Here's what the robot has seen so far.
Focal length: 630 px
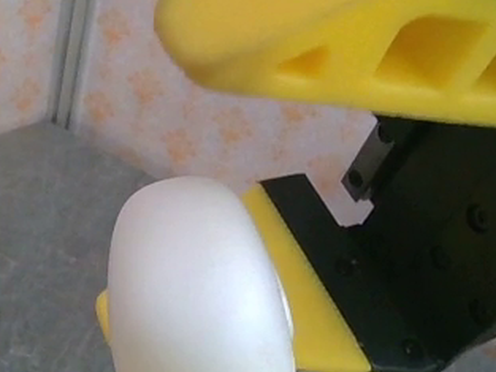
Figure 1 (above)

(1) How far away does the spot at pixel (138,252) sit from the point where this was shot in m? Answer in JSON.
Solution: {"value_m": 0.072}
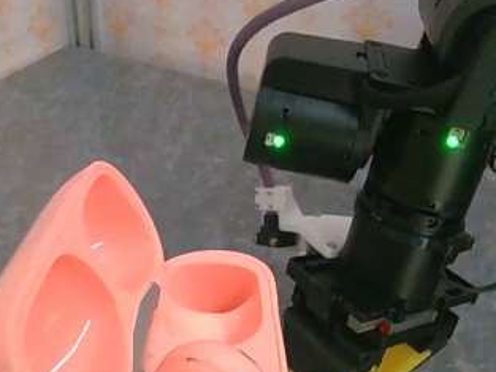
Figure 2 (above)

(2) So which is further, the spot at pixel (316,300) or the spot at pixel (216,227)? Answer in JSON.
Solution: {"value": "spot at pixel (216,227)"}
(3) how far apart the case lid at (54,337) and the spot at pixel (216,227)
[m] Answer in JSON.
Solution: {"value_m": 0.489}
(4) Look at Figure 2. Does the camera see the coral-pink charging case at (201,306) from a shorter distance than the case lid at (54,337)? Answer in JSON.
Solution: {"value": false}
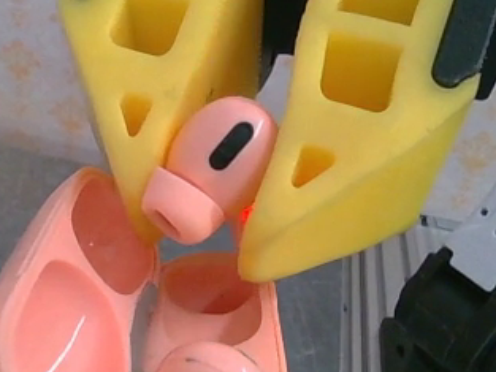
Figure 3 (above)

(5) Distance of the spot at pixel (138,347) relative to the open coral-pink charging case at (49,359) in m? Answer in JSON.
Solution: {"value_m": 0.020}
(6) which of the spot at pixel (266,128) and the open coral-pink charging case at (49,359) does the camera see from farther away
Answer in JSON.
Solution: {"value": "spot at pixel (266,128)"}
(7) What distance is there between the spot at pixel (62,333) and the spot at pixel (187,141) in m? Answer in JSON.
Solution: {"value_m": 0.032}
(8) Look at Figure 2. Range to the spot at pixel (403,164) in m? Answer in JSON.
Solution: {"value_m": 0.320}
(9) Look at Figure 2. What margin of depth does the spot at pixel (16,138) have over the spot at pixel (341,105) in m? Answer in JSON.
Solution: {"value_m": 0.351}
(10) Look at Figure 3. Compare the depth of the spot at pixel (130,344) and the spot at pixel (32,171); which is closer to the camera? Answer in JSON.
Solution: {"value": "spot at pixel (130,344)"}
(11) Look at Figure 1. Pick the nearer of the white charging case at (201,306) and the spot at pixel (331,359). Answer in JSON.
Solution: {"value": "white charging case at (201,306)"}
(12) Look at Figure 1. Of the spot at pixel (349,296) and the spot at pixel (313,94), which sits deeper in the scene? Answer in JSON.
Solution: {"value": "spot at pixel (349,296)"}
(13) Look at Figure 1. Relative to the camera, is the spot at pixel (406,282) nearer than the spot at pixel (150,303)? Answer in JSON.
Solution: {"value": false}
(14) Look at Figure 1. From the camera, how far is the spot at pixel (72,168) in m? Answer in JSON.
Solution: {"value_m": 0.804}
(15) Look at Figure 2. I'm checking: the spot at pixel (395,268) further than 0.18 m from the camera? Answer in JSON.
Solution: {"value": true}
